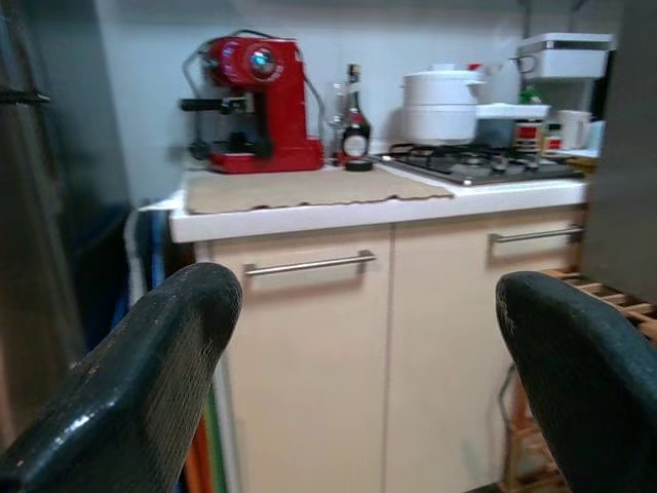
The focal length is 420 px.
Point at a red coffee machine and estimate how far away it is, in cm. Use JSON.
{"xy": [252, 103], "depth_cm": 96.9}
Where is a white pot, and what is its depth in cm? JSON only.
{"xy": [441, 103], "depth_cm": 99.8}
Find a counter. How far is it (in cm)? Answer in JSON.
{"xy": [308, 216], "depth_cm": 63.4}
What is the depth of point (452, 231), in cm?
72.3
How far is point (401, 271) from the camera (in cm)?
72.1
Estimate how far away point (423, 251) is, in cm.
72.0
